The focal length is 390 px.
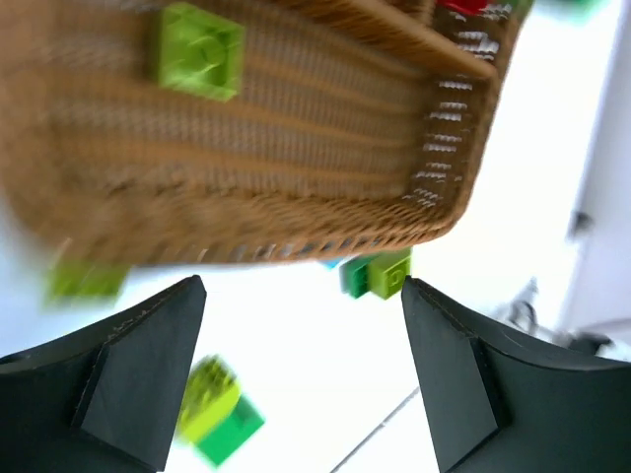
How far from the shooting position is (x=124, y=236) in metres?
0.145

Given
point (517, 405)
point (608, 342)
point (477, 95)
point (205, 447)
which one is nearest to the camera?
point (517, 405)

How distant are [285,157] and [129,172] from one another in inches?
3.67

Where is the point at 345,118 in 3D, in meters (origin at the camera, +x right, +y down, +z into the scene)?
(0.018, -0.082, 0.267)

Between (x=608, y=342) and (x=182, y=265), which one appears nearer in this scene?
(x=182, y=265)

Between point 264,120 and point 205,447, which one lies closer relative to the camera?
point 264,120

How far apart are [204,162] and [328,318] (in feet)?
0.607

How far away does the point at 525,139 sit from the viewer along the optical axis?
0.467 metres

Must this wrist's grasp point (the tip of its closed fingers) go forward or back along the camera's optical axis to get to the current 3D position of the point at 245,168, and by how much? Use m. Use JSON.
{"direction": "forward", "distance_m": 0.080}

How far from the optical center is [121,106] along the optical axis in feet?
0.580

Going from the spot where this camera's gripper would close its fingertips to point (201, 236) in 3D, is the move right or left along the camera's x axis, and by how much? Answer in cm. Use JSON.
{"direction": "left", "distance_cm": 4.5}

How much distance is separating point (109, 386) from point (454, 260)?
0.420m

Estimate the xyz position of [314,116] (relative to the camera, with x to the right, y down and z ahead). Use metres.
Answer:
(-0.003, -0.078, 0.249)

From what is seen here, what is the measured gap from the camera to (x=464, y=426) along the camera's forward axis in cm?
8.9

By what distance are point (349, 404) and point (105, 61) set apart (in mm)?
375

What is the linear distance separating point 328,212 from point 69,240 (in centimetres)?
15.3

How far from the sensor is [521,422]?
65 mm

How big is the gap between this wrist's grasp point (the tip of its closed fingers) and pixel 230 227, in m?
0.057

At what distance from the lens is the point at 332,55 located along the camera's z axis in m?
0.242

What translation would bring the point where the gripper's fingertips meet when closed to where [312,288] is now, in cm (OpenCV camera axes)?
(0.1, 2.3, 16.3)

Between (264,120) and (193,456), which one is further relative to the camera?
(193,456)

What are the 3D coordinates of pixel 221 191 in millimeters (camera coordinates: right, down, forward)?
(-56, -26, 220)

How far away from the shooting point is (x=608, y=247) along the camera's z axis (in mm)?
732

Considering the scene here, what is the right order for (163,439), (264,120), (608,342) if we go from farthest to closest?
1. (608,342)
2. (264,120)
3. (163,439)

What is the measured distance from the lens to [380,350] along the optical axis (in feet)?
1.351

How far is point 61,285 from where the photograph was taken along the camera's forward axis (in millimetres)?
176

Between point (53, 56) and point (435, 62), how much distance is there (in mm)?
220
